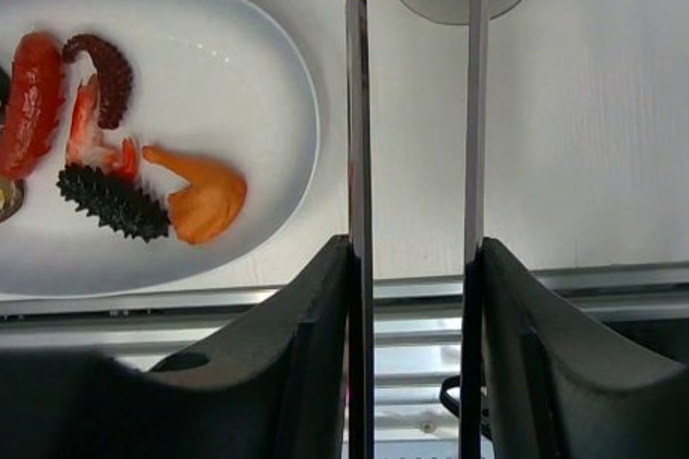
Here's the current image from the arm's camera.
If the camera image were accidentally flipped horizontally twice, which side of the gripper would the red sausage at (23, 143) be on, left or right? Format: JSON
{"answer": "left"}

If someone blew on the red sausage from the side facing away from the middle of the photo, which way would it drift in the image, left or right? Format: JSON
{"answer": "right"}

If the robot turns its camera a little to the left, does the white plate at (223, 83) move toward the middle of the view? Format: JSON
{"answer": "yes"}

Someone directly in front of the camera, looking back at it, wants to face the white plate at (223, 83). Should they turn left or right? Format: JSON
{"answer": "right"}

